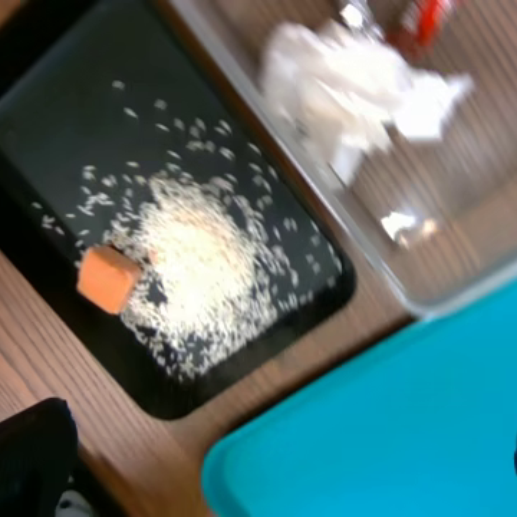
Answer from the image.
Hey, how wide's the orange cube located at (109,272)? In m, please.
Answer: 0.039
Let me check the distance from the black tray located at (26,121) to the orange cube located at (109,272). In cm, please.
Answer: 12.3
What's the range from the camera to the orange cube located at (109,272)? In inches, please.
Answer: 12.9
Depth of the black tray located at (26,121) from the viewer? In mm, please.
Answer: 329
